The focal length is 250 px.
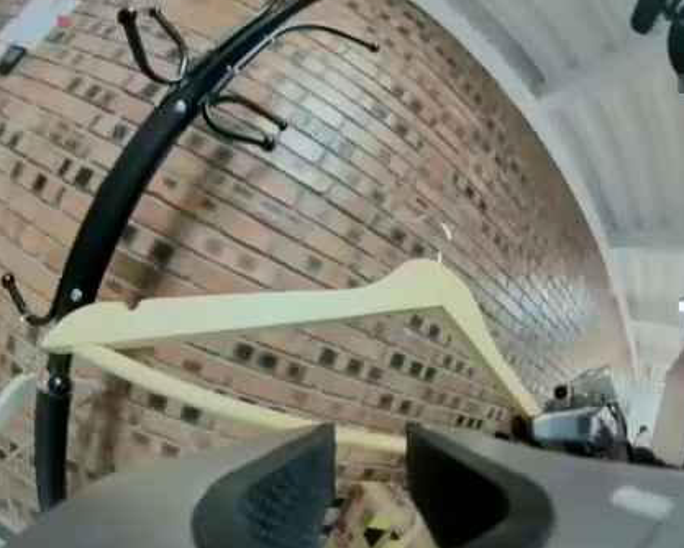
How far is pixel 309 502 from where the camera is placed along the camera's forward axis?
6.6 centimetres

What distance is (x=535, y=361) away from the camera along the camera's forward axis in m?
0.913

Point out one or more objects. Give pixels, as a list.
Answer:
- rack (118,205)
- hanger (332,304)

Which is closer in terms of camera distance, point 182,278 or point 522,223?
point 182,278

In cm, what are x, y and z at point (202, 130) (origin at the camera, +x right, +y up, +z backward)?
(-32.1, 33.5, -50.7)

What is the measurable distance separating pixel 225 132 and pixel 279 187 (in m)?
0.269

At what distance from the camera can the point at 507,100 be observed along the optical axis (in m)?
0.912

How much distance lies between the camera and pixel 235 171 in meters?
0.531

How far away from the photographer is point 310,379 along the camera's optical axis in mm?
566

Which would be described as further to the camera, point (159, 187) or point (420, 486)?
point (159, 187)

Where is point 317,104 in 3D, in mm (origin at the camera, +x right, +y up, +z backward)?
(-71, 448, -600)

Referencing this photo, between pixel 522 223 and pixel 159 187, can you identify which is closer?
pixel 159 187

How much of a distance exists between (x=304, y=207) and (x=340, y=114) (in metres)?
0.288

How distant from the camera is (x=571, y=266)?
1.069m

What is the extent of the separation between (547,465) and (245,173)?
24.90 inches

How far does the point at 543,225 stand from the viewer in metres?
0.953

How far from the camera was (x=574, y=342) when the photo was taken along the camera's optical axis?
3.608 feet

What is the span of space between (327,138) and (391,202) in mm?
236
